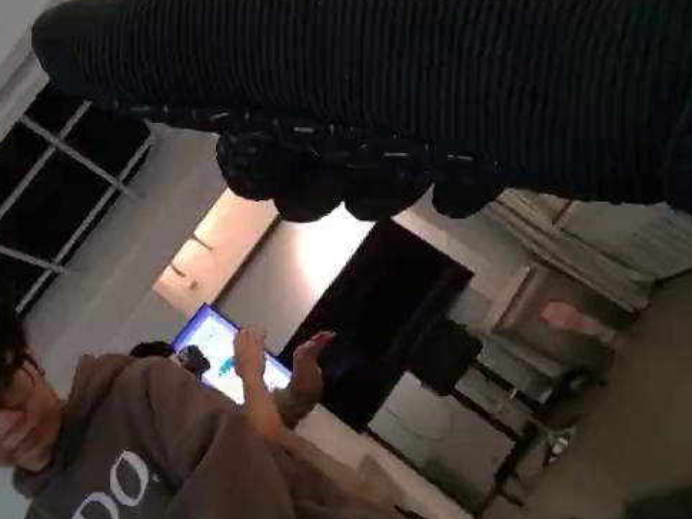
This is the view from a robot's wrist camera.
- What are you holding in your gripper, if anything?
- Nothing that can be seen.
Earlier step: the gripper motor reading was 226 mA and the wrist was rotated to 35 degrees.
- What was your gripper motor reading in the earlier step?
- The gripper motor reading was 226 mA.
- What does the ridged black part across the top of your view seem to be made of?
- It seems to be made of rubber or a soft plastic.
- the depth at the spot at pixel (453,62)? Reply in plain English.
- The spot at pixel (453,62) sits 7.1 cm from the camera.
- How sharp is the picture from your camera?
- The picture is rather soft and grainy, with blurry details in the background.
